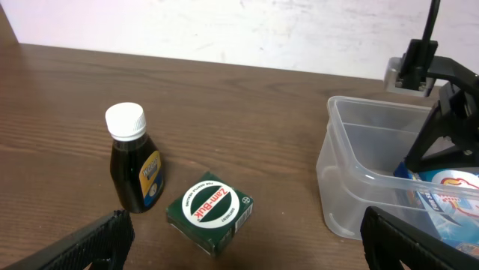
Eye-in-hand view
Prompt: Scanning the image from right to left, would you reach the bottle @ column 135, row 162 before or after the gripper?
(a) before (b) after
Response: b

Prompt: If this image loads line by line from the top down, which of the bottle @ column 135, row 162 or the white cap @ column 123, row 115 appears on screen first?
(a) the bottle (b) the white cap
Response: b

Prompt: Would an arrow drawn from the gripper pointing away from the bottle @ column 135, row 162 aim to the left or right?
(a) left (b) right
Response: b

